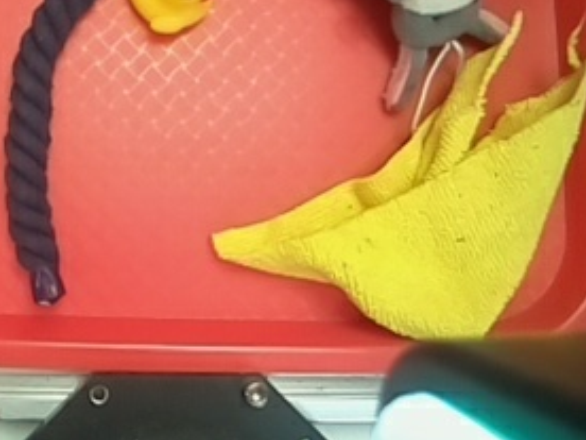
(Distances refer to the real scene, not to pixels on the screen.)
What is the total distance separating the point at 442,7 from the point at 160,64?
0.390 ft

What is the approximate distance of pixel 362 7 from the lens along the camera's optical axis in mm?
325

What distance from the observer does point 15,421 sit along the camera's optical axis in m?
0.280

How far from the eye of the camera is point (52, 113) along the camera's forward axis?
0.285 meters

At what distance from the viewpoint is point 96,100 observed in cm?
29.1

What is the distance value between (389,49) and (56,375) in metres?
0.204

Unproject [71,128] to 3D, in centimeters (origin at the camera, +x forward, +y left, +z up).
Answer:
(28.7, 9.2, 3.8)

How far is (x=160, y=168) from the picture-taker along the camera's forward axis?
0.978 ft

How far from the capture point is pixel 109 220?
291mm

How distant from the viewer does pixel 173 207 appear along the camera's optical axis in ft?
0.983

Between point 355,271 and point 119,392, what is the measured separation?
4.19 inches

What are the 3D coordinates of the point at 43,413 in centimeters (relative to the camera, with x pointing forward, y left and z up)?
(28.2, 10.1, -8.2)

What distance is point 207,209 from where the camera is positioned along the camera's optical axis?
0.996ft

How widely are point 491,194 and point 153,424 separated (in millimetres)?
163
